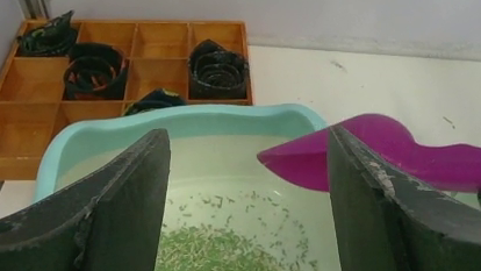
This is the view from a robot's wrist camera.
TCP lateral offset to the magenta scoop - Right 11 centimeters.
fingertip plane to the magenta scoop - 4 centimeters.
